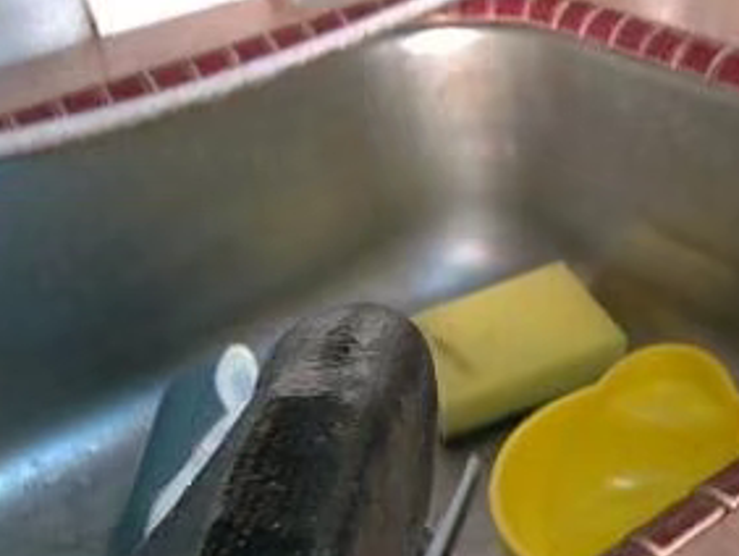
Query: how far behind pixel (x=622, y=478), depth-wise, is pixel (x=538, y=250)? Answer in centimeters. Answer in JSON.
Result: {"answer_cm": 16.5}
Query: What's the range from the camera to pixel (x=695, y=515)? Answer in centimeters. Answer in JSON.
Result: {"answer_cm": 20.6}
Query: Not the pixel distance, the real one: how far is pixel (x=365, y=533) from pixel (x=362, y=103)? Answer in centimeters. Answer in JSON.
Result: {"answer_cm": 45.4}
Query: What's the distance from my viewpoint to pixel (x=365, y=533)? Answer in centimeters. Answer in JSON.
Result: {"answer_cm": 7.2}
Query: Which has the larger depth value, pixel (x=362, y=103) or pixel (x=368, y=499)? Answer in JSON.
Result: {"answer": "pixel (x=362, y=103)"}
